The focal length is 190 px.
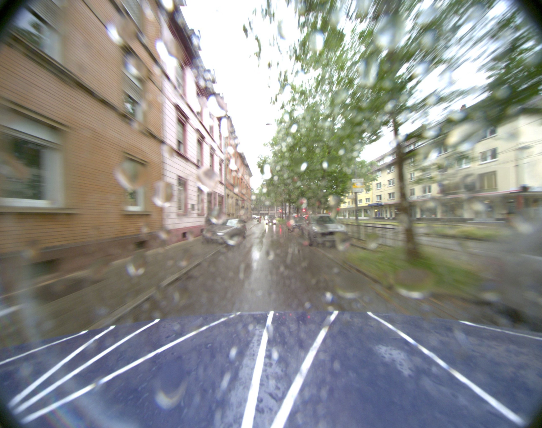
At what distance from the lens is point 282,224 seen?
1275 inches

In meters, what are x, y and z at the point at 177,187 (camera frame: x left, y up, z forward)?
(5.03, 1.53, 10.11)

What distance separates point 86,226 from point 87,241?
396 mm

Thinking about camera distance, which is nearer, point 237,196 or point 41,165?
point 41,165

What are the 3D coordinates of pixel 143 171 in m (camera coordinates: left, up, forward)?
(4.91, 1.70, 7.29)

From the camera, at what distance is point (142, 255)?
6960mm

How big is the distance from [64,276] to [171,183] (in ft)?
19.0

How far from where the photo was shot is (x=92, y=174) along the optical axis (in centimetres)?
517

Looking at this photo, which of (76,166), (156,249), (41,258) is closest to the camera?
(41,258)

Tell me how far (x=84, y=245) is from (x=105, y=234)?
0.65 metres

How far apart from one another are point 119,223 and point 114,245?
0.74m

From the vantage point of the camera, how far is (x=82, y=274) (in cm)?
472

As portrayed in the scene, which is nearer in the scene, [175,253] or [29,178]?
[29,178]

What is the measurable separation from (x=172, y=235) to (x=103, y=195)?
12.9 ft

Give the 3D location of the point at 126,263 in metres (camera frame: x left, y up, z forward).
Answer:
(4.70, -1.52, 6.15)

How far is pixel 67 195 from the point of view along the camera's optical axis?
14.7 feet

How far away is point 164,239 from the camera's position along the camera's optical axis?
836 centimetres

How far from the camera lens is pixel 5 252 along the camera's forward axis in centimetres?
343

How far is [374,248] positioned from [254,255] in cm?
516

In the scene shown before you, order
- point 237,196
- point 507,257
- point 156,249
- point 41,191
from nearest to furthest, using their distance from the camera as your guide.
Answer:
point 507,257 → point 41,191 → point 156,249 → point 237,196

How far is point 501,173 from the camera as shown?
2068 cm

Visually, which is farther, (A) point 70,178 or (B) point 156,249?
(B) point 156,249

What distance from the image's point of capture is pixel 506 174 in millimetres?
20204
